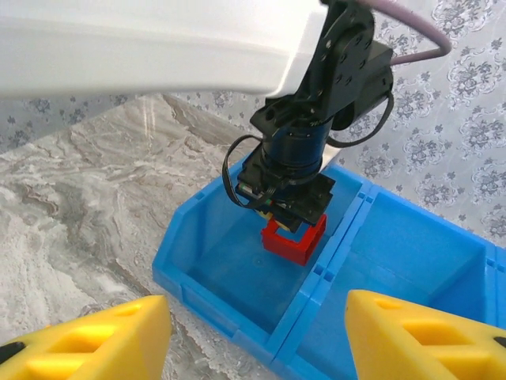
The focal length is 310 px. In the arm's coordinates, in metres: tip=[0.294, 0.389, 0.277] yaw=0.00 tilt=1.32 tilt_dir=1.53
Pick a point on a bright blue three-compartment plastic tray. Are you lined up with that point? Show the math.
Bright blue three-compartment plastic tray: pixel (207, 292)
Going straight down, the gripper lands: below the picture
Error right in the picture ≈ -0.018 m
Error up in the picture ≈ 0.123 m
Picture right, in the arm's axes = (cos(yaw), sin(yaw)) = (cos(0.00), sin(0.00)) = (1.000, 0.000)
Picture up, in the arm's axes = (-sin(yaw), cos(yaw)) = (0.000, 1.000)
Move = error right * picture right + error up * picture up = -0.018 * (1.000, 0.000) + 0.123 * (0.000, 1.000) = (-0.018, 0.123) m
New position = tip + move = (0.294, 0.389) + (-0.018, 0.123) = (0.276, 0.512) m
Distance to move = sqrt((-0.018)^2 + 0.123^2) = 0.124 m
Lined up (within 0.02 m)? 0.124 >= 0.02, so no
